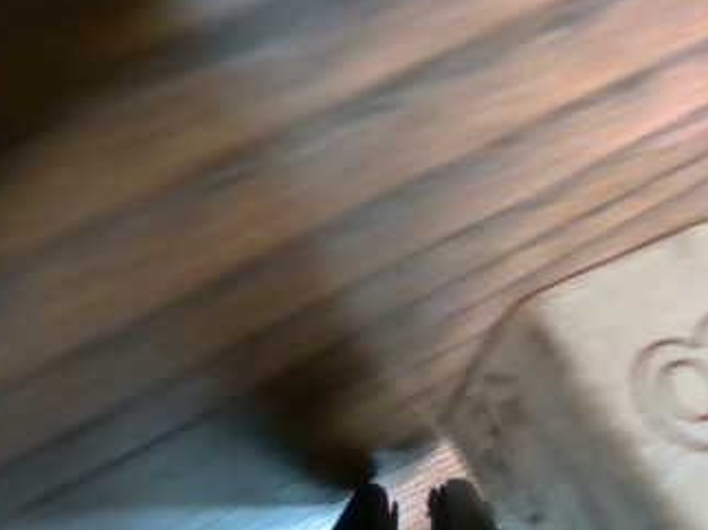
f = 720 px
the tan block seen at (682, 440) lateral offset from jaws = 26 mm right
